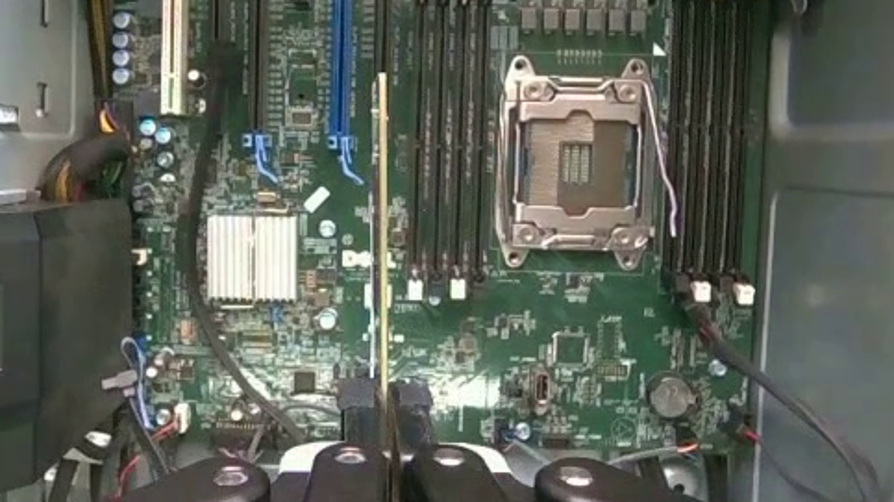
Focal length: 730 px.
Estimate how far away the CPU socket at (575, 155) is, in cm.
35.2
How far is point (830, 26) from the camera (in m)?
0.31
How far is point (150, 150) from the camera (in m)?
0.36
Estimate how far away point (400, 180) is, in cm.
36.1
